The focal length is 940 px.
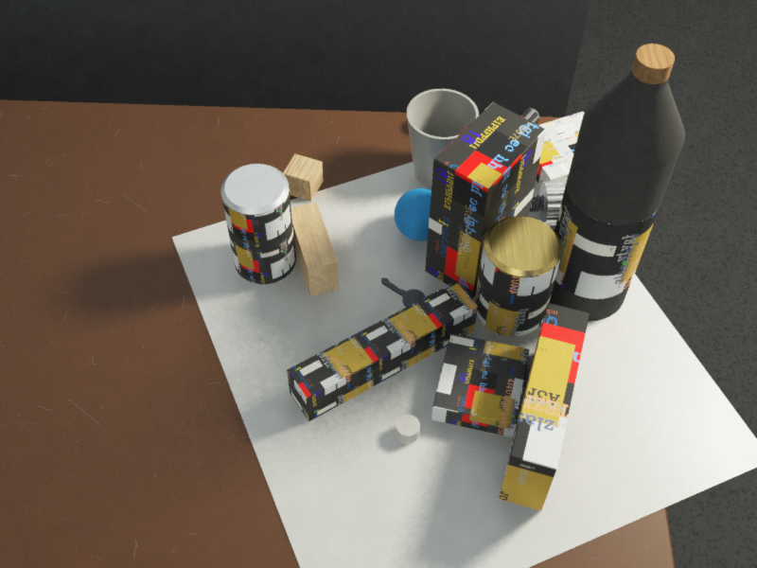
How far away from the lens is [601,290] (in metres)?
0.929

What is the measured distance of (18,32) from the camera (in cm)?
141.2

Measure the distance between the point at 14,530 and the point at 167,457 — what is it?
14.5 centimetres

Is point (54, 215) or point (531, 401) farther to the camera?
point (54, 215)

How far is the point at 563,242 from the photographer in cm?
90.9

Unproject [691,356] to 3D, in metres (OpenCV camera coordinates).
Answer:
(0.315, 0.073, 0.949)

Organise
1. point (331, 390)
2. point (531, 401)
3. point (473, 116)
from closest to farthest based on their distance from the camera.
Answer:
point (531, 401) < point (331, 390) < point (473, 116)

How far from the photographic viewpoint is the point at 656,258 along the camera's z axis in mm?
1791

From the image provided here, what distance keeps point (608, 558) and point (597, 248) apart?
27.8cm

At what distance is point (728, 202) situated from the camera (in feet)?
6.157

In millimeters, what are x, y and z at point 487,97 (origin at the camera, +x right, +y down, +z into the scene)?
(172, -293, 1480)

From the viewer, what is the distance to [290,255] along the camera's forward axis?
0.983 meters

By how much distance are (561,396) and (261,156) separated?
1.581 ft

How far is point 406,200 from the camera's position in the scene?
1.000 meters

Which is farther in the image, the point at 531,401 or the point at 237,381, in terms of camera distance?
the point at 237,381

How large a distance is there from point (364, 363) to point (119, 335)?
0.261 m

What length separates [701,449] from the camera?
88.8 centimetres

